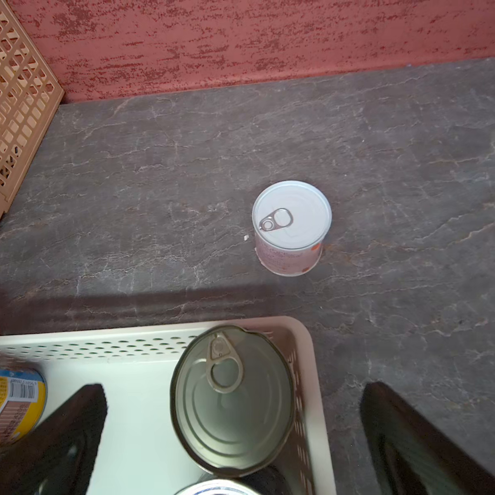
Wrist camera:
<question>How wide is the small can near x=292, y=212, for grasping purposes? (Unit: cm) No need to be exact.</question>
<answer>Edge to edge, the small can near x=292, y=212 spans 7 centimetres.</answer>
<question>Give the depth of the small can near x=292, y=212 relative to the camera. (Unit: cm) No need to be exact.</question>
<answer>From the lens, the small can near x=292, y=212 is about 27 centimetres away.</answer>
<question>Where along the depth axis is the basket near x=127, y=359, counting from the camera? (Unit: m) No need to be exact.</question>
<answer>Relative to the camera, the basket near x=127, y=359 sits at a depth of 0.28 metres.</answer>
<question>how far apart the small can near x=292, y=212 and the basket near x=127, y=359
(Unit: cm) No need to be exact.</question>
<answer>The 3D distance between the small can near x=292, y=212 and the basket near x=127, y=359 comes to 22 centimetres.</answer>
